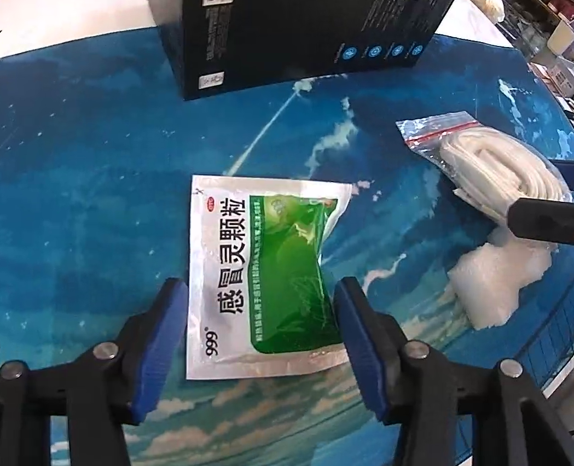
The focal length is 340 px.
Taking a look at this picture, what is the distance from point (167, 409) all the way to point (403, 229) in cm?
13.0

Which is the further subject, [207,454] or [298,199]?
[298,199]

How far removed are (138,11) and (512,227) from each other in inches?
10.27

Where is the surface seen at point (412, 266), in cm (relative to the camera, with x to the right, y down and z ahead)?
(5.9, 1.6, 15.1)

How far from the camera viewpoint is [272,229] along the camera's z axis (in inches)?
5.45

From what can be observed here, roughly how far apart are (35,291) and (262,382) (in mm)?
96

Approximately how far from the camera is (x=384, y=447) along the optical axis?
11.7 cm

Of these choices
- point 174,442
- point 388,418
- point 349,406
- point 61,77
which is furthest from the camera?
point 61,77

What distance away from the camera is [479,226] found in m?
0.171

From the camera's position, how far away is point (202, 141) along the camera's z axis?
149 mm

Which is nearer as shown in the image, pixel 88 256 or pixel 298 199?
pixel 88 256

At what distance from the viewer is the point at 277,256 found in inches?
5.33

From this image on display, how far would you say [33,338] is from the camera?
9.8 centimetres

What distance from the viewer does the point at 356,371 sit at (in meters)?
0.093

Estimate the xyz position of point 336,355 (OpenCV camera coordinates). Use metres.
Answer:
(0.020, 0.049, 0.128)

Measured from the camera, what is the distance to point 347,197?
15.6 cm

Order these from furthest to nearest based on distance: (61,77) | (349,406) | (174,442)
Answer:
(61,77)
(349,406)
(174,442)

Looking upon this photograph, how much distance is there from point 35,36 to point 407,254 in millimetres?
267

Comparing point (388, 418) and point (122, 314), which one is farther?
point (122, 314)

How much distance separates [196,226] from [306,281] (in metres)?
0.050

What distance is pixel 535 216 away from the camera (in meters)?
0.123

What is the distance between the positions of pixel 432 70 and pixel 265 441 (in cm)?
25.9

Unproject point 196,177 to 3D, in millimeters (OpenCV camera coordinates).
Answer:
(-39, -24, 141)
